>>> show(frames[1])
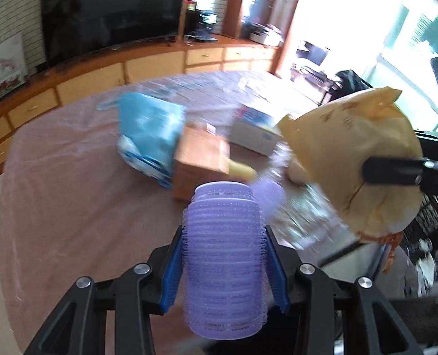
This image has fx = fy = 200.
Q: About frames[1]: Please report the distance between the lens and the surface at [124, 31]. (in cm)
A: 119.1 centimetres
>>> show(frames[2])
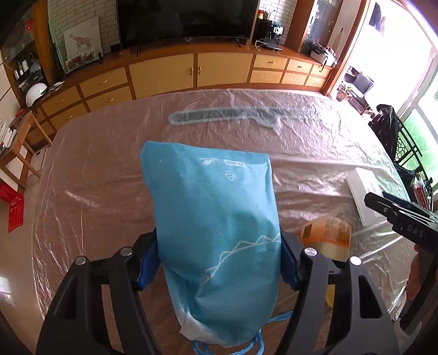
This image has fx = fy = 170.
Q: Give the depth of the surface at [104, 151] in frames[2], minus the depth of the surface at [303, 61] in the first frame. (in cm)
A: -247.7 centimetres
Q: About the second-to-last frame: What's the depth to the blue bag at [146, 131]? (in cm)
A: 21.4 centimetres
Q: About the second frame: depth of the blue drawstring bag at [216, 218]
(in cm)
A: 7.7 centimetres
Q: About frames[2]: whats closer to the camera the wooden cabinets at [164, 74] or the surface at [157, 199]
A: the surface at [157, 199]
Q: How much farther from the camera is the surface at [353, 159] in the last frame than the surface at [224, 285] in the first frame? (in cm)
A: 12.8 centimetres
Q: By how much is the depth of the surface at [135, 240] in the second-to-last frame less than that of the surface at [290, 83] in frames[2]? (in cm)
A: 153.2 centimetres
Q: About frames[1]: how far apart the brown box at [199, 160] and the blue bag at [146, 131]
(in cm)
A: 8.3 centimetres
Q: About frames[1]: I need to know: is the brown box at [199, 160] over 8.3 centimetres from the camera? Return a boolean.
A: true
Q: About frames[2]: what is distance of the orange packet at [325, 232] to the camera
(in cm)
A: 10.9 centimetres
